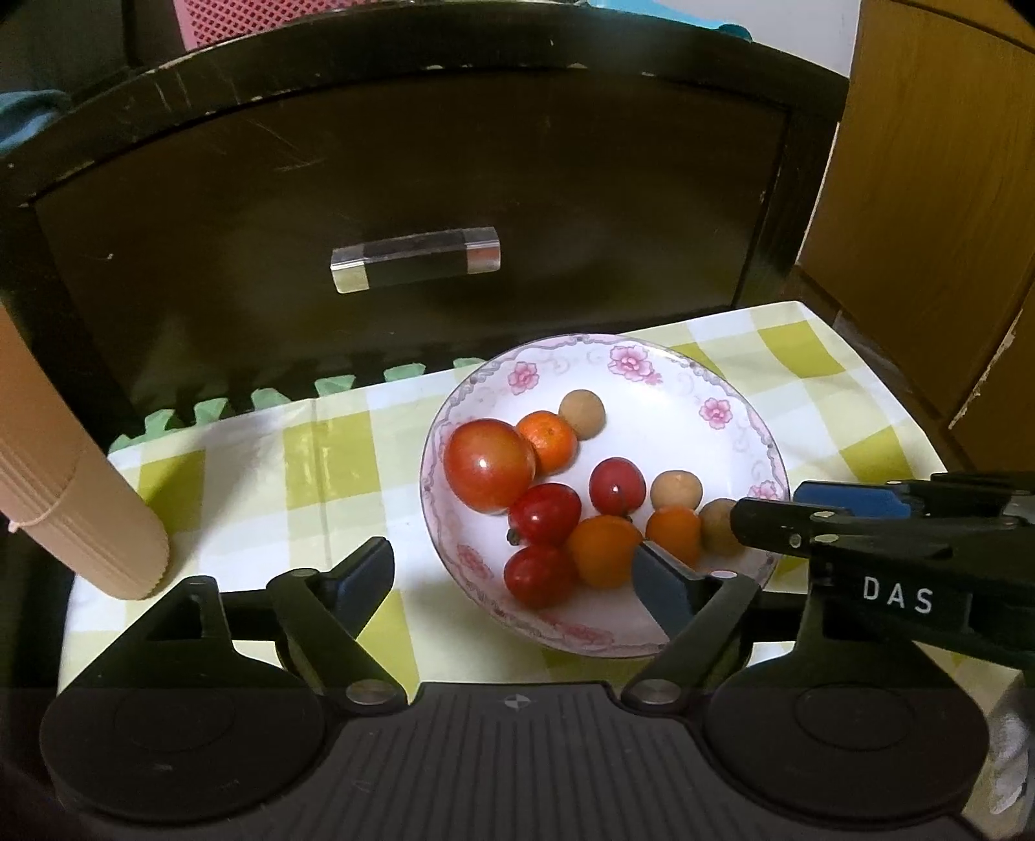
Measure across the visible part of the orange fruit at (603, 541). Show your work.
Actual span ≈ 3.2 cm
Opposite edges: (590, 586), (612, 515)
Span in pixels = √((612 - 590)² + (586 - 515)²) = 74 px
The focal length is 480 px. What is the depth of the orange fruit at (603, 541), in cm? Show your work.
Depth = focal length × actual span / span in pixels = 480 × 3.2 / 74 = 20.8 cm
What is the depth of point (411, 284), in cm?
25.8
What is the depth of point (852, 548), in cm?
9.6
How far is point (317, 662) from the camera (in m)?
0.068
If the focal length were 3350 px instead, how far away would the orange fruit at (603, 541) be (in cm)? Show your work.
Depth = focal length × actual span / span in pixels = 3350 × 3.2 / 74 = 144.9 cm
